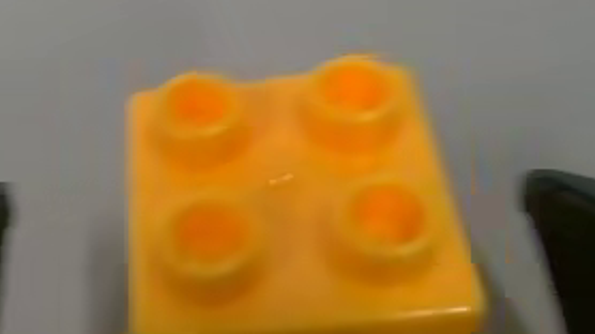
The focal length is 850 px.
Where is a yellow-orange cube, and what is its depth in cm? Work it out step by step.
Pixel: (309, 294)
Edges: (130, 289), (468, 252)
Size in pixels = √((468 - 130)² + (289 - 252)²) = 340 px
Physical size ≈ 3.2 cm
Distance from the camera = focal length × physical size / size in pixels = 850 × 3.2 / 340 = 8.0 cm
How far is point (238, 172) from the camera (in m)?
0.087
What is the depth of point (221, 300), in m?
0.078
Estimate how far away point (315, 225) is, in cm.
8.2
